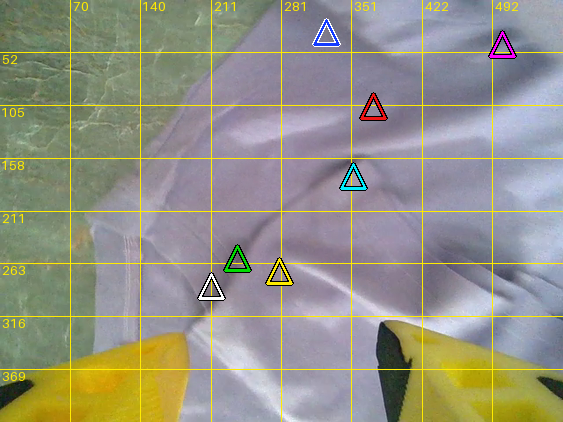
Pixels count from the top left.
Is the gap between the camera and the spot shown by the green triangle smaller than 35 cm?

yes

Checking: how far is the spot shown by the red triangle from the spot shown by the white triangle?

roughly 11.7 cm

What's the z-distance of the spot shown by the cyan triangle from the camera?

roughly 16.4 cm

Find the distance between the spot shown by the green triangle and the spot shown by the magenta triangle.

roughly 15.6 cm

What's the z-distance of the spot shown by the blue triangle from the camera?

roughly 15.0 cm

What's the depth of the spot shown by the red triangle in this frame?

roughly 15.7 cm

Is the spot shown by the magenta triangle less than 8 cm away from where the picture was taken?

no

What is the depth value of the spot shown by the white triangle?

roughly 17.6 cm

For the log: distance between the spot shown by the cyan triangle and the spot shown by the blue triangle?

roughly 6.4 cm

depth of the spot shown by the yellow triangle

roughly 17.4 cm

